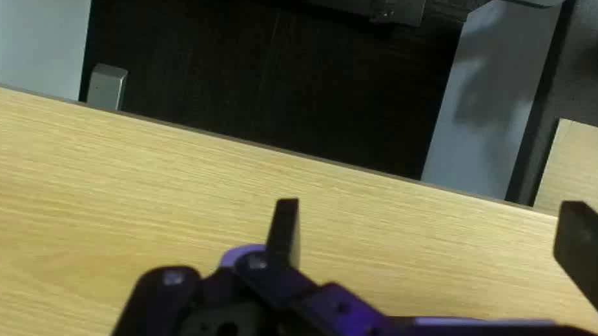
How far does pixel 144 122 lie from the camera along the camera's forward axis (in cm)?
40.0

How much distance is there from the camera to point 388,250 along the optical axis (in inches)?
16.29

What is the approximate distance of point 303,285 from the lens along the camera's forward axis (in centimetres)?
10.6

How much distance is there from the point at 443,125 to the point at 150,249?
3.014 ft

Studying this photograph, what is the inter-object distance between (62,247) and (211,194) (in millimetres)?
134

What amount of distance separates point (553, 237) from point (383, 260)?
0.503ft

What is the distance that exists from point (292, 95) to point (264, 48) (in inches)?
5.88

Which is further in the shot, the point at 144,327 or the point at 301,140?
the point at 301,140

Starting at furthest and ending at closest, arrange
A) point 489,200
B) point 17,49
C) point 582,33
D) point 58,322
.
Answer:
point 17,49, point 582,33, point 58,322, point 489,200

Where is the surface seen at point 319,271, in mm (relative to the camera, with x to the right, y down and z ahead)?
(19, 91, 420)

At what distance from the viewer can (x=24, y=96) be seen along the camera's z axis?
401 mm

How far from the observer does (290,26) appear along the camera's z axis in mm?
1285

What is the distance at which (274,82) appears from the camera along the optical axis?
131.4cm

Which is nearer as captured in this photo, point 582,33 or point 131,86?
point 582,33

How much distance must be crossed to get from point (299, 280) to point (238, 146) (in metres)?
0.30

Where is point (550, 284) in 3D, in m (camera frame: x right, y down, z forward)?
(0.229, 0.107, 0.414)

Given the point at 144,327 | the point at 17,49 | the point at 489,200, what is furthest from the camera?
the point at 17,49

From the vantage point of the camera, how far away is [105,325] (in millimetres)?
435

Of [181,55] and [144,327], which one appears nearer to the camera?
[144,327]

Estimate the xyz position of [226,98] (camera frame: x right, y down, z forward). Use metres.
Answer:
(-0.198, -0.193, 1.331)

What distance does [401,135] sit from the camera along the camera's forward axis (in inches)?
51.78

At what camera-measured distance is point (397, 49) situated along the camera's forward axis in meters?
1.28

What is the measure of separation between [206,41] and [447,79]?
0.67 metres
